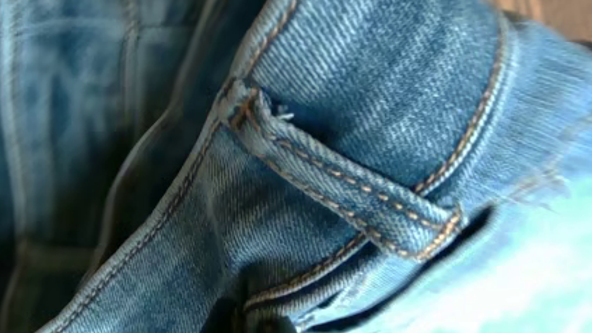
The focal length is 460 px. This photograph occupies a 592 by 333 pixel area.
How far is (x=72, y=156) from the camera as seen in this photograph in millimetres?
156

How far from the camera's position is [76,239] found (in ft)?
0.546

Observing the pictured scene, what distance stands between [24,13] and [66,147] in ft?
0.153

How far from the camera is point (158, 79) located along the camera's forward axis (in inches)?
6.03

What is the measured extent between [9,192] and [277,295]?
0.113 metres

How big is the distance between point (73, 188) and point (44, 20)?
0.060 meters

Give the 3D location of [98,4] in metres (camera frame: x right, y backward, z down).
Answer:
(-0.063, -0.138, -0.051)

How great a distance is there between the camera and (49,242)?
0.166m

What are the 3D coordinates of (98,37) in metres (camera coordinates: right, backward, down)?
(-0.064, -0.142, -0.042)

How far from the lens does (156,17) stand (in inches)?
5.72

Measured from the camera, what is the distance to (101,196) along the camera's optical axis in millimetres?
162

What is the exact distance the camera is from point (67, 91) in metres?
0.147

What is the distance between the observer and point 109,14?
0.460 ft

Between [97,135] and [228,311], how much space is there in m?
0.099

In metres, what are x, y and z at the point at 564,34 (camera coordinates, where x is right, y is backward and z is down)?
(0.131, -0.233, -0.065)

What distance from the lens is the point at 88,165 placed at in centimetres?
15.8
